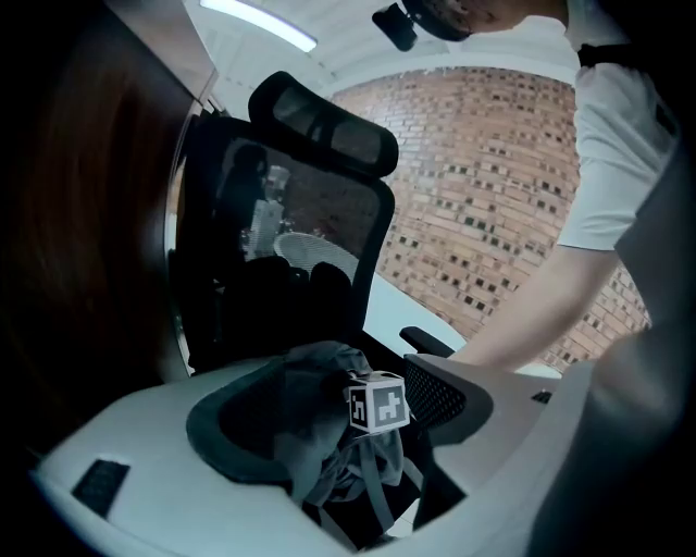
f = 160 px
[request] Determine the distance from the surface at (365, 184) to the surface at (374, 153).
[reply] 86 millimeters.
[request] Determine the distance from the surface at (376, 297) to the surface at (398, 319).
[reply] 191 millimeters.
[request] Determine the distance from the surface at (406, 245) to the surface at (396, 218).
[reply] 214 millimeters.
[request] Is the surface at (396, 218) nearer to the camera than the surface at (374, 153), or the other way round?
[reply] The surface at (374, 153).
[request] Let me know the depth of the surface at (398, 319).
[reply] 756 millimeters.
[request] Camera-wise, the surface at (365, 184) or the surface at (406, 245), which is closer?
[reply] The surface at (365, 184).
